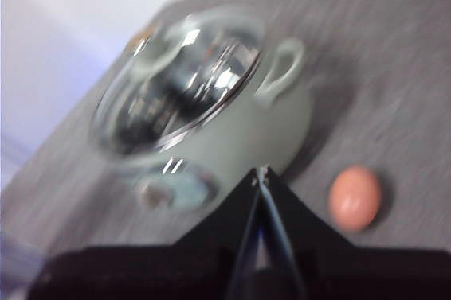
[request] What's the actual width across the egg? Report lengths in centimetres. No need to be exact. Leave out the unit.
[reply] 5
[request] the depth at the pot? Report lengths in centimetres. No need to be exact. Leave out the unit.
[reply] 34
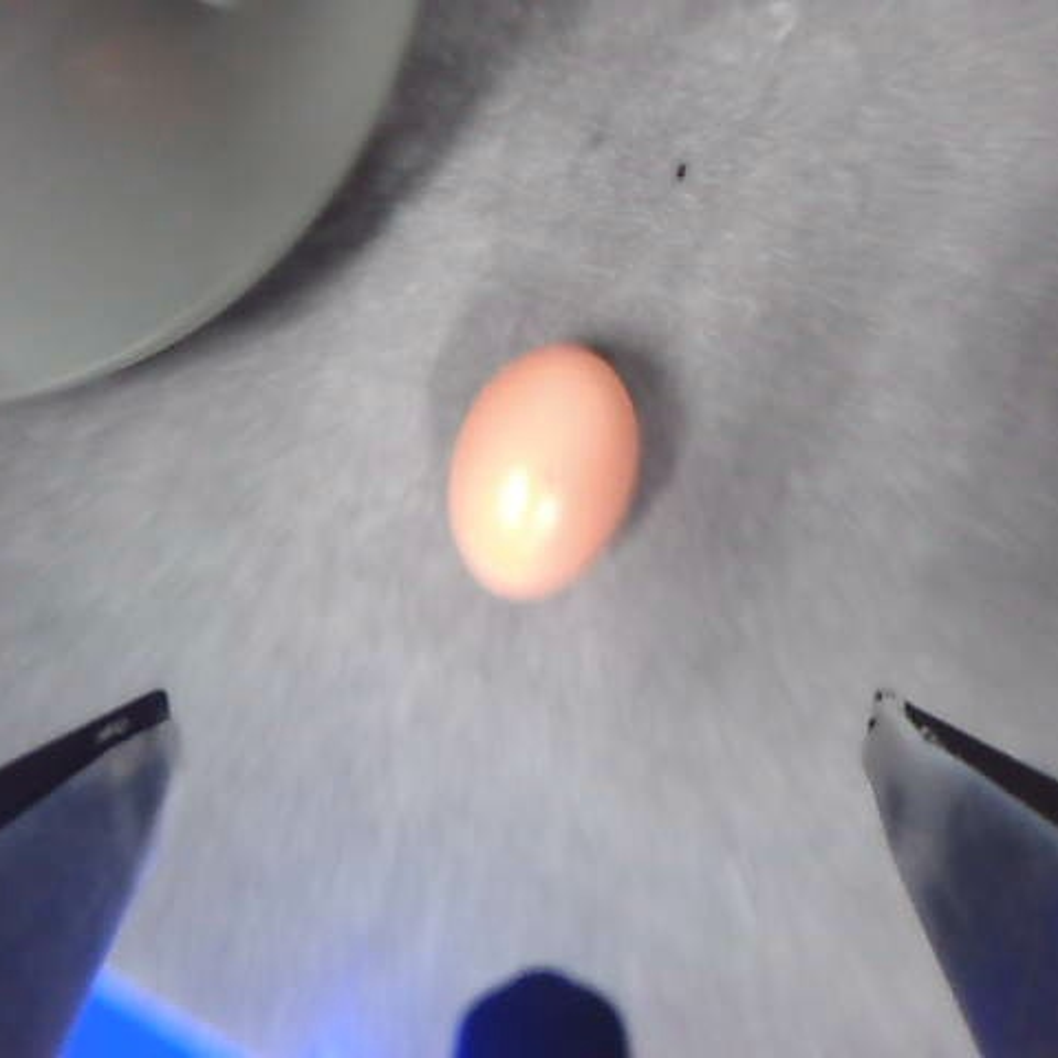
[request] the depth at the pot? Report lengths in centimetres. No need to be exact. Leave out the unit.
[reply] 18
